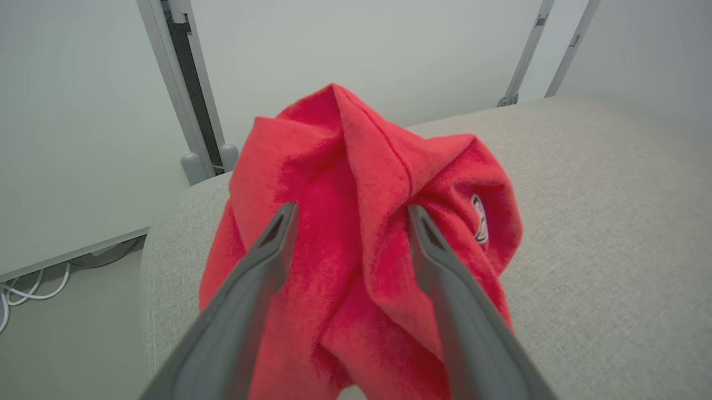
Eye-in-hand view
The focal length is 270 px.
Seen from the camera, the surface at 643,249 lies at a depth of 26.5 centimetres.
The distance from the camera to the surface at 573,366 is 18.3 centimetres.
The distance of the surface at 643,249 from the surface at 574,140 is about 23.9 centimetres.
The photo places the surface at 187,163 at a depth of 58.5 centimetres.
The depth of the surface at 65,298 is 56.4 centimetres.
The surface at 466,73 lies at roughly 86.0 centimetres from the camera.
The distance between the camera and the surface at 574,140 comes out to 43.8 centimetres.
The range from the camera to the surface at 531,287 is 22.7 centimetres.
